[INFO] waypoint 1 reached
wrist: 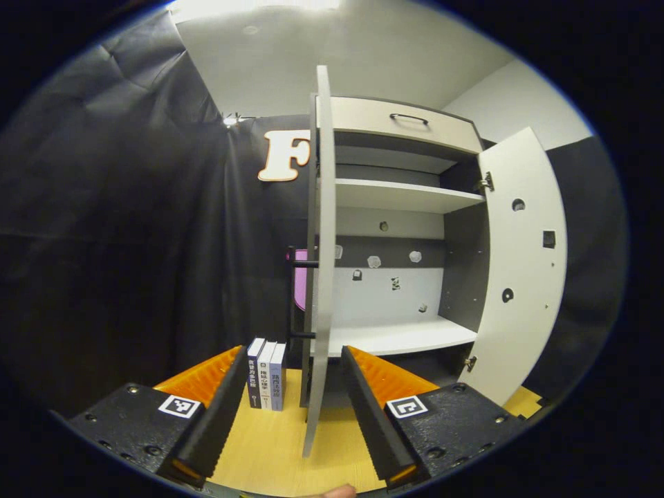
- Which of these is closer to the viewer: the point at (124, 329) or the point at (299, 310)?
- The point at (124, 329).
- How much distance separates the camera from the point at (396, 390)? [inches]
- About 3.3 inches.
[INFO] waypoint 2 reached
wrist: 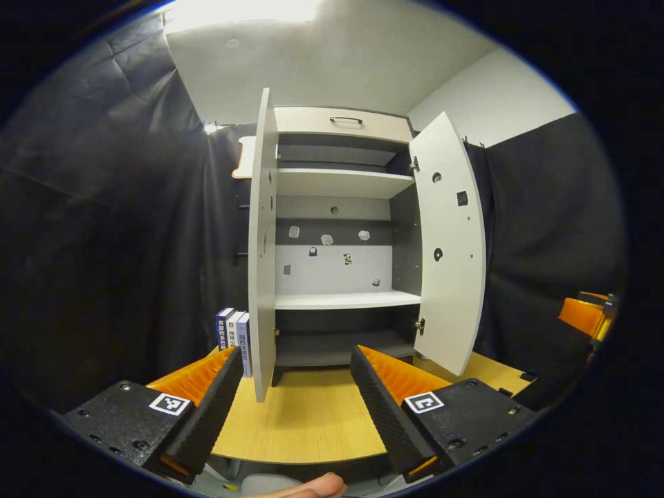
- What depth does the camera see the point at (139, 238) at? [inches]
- About 18.6 inches.
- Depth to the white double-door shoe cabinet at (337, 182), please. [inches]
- About 29.4 inches.
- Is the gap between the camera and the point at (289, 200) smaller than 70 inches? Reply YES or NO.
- YES.
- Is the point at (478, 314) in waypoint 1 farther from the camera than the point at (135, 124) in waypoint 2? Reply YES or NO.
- YES.
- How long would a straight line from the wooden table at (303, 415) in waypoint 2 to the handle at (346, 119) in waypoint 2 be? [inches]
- About 42.1 inches.
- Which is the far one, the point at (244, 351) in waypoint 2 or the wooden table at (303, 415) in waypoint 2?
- The point at (244, 351) in waypoint 2.
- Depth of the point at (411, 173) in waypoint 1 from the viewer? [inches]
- About 30.0 inches.
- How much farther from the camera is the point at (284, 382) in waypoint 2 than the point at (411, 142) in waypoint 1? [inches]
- 5.1 inches.
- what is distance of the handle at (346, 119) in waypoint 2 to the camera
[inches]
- About 25.6 inches.
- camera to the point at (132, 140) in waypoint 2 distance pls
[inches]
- About 13.1 inches.
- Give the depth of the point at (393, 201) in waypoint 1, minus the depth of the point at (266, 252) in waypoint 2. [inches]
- 6.6 inches.
